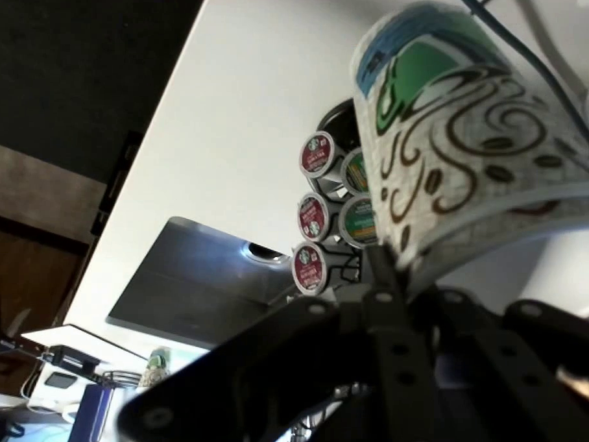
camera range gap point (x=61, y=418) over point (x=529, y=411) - 2.14 metres
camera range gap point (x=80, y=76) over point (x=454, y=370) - 1.56 metres
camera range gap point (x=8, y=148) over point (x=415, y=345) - 1.94 metres
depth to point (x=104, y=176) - 2.14 metres
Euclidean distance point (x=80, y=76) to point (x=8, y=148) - 0.63 metres
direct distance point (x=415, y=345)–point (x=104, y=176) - 2.23 metres
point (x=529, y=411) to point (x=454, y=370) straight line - 0.03 metres
